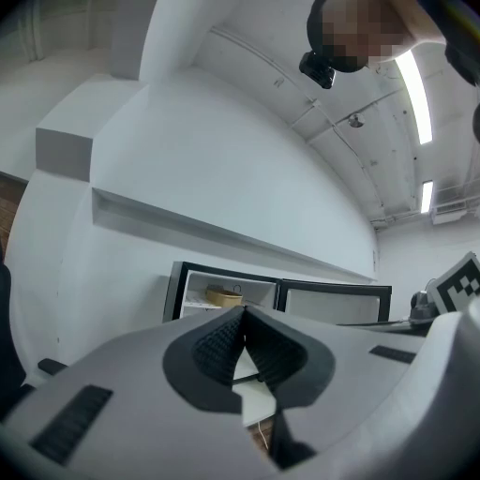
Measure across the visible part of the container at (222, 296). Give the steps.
Actual size ≈ 14.0 cm
Opposite edges: (207, 298), (242, 298)
Size in the image = 242 − 207 = 35 px
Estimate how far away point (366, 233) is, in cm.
266.6
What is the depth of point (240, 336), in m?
0.096
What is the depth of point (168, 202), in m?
0.665
